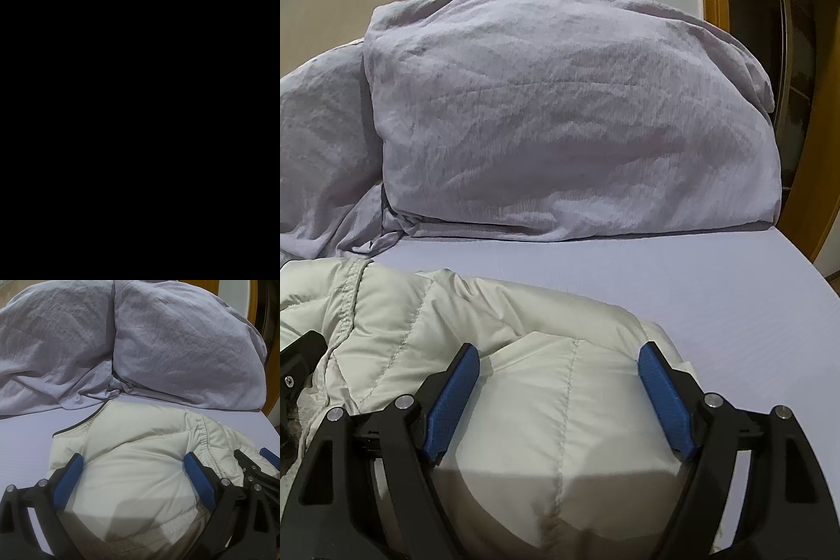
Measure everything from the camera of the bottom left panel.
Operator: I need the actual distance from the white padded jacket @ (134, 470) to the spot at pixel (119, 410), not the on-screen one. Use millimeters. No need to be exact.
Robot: Approx. 58 mm.
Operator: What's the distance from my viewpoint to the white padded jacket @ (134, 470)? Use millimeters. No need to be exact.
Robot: Approx. 94 mm.
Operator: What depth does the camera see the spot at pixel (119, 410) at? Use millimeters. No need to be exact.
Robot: Approx. 124 mm.
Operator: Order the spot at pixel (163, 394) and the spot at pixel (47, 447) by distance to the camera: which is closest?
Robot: The spot at pixel (47, 447).
